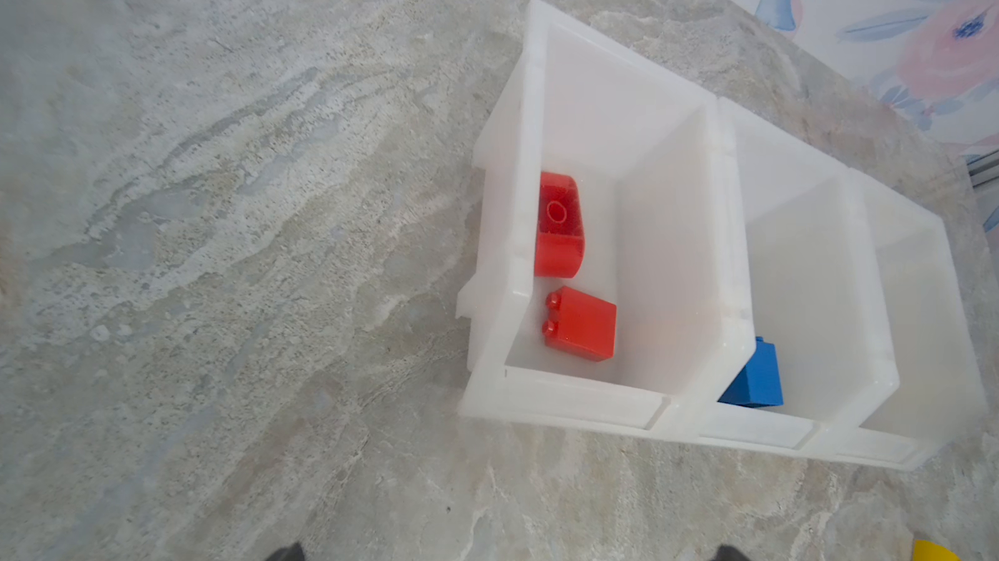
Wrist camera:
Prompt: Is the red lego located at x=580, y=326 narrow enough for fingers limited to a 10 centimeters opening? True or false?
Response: true

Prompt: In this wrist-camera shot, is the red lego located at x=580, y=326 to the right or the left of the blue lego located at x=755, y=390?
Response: left

